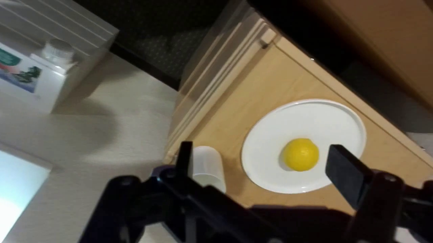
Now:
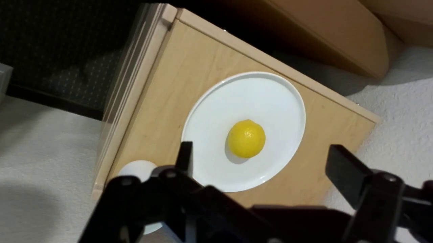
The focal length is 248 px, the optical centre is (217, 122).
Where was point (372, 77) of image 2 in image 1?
out of view
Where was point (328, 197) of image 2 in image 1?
hidden
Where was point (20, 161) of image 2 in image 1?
[112, 112]
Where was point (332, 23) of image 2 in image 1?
[424, 67]
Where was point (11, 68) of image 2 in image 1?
[118, 30]
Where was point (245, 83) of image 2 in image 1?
[315, 108]
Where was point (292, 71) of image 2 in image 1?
[364, 106]
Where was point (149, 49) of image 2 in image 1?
[241, 61]
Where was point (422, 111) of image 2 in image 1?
out of view
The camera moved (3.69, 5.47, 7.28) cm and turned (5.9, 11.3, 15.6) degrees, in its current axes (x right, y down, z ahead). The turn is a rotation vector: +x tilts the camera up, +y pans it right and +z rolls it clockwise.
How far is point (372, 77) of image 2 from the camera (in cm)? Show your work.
Same point in image 1: out of view, so can't triangulate
Depth ≈ 63.8 cm
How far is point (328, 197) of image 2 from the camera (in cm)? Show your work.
Same point in image 1: hidden, so can't triangulate
Depth ≈ 71.4 cm
